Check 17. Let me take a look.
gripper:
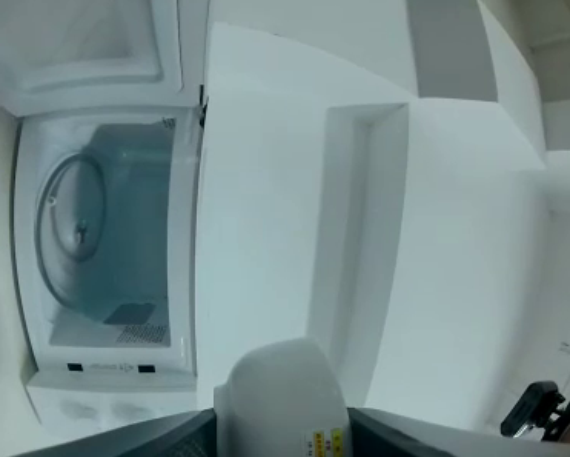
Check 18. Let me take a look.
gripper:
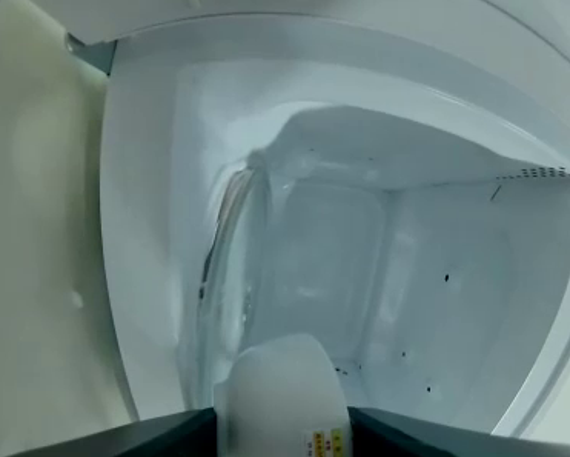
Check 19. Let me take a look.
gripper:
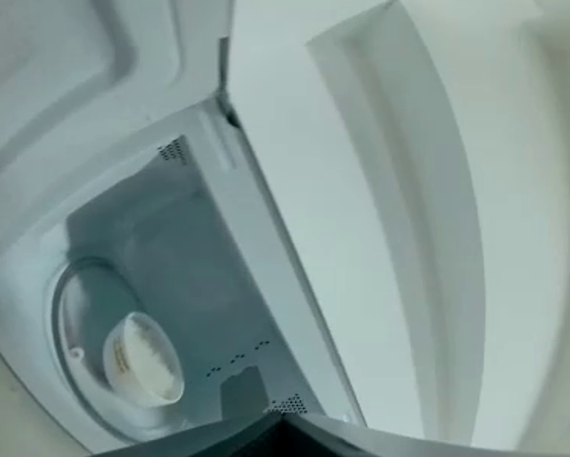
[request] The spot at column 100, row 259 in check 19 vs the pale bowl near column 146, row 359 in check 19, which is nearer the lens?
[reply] the pale bowl near column 146, row 359 in check 19
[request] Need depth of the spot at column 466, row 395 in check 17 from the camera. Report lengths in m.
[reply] 0.807 metres
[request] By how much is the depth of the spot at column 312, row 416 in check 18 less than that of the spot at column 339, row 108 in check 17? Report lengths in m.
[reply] 0.581 metres
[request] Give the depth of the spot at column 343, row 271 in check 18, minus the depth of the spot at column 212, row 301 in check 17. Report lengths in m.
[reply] -0.219 metres
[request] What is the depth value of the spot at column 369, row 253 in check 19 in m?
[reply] 0.527 metres
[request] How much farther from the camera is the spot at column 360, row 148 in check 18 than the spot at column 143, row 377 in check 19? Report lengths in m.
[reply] 0.062 metres
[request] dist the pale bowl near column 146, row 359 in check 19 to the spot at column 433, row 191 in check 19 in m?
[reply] 0.648 metres
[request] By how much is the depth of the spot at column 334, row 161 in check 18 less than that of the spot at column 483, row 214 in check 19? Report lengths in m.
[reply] 0.171 metres
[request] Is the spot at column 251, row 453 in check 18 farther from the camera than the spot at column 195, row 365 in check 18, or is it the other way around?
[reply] the spot at column 195, row 365 in check 18
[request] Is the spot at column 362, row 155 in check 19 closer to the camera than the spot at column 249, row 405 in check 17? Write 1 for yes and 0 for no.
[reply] 0
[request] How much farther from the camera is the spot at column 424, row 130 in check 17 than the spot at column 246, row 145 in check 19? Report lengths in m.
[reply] 0.432 metres
